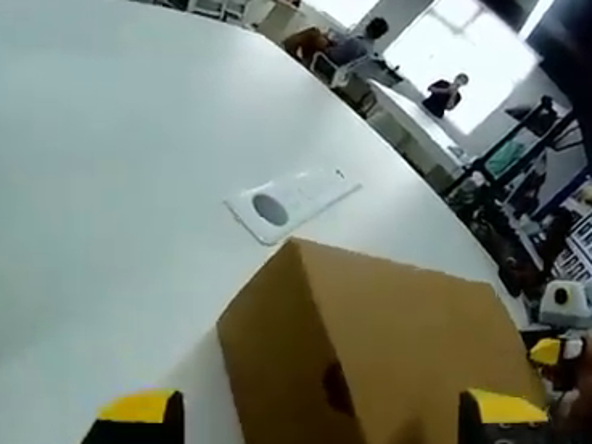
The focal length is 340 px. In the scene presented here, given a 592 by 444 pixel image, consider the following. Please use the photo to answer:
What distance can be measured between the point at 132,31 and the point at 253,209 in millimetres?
427

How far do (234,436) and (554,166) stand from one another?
5.61m

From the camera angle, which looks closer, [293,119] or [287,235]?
[287,235]

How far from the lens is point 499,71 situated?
407.3 centimetres

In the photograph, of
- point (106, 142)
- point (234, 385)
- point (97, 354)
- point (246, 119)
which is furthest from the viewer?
point (246, 119)

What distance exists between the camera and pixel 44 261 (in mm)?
175

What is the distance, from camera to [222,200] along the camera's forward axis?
0.34 m

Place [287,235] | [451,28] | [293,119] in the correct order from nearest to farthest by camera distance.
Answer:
[287,235] → [293,119] → [451,28]

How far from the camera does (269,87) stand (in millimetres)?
671

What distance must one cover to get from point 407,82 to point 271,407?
5436 mm

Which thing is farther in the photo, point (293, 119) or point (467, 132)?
point (467, 132)

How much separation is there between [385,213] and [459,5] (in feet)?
17.58

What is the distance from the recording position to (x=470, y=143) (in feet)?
15.02

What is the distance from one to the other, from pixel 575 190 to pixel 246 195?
544.3 cm

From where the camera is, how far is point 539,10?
2.52m

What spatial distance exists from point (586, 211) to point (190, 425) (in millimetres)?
4750

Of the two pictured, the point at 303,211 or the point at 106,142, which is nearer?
the point at 106,142

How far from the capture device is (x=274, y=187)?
1.356 feet

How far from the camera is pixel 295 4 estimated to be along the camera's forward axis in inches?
175.46

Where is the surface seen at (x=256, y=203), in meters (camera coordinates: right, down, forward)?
(-0.043, -0.020, 0.366)

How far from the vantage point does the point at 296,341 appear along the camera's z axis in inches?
6.27

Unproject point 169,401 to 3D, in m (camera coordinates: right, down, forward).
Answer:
(-0.044, 0.059, 0.097)

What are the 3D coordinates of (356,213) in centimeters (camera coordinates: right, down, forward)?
(9.3, -1.4, 51.6)
